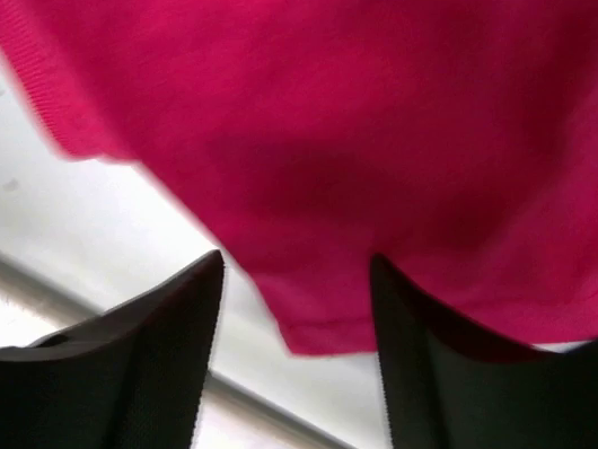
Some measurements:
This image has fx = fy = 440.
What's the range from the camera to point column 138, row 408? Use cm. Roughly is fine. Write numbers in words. seven centimetres
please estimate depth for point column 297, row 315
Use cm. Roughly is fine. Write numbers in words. seventeen centimetres
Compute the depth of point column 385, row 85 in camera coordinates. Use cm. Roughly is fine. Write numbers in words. twelve centimetres
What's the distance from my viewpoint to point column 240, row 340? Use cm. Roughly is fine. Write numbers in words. twenty centimetres
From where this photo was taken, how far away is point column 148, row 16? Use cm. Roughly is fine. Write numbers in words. twelve centimetres
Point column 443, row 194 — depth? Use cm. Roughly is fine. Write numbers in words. thirteen centimetres
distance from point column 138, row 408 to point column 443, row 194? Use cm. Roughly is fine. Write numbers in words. ten centimetres
